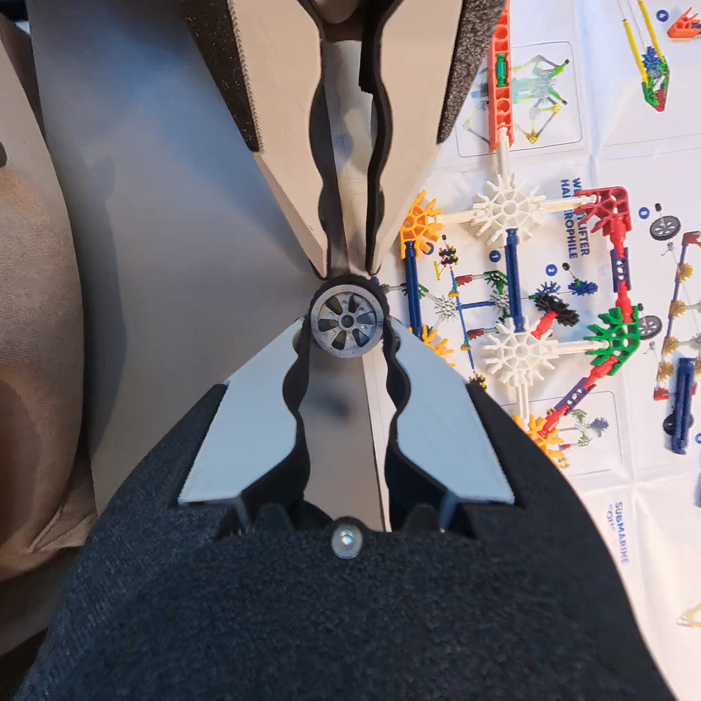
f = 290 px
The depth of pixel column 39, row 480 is 14 cm.
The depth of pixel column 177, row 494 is 6 cm.
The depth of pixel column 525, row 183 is 17 cm.
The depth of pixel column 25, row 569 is 17 cm.
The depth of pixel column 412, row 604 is 4 cm.
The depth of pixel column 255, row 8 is 8 cm.
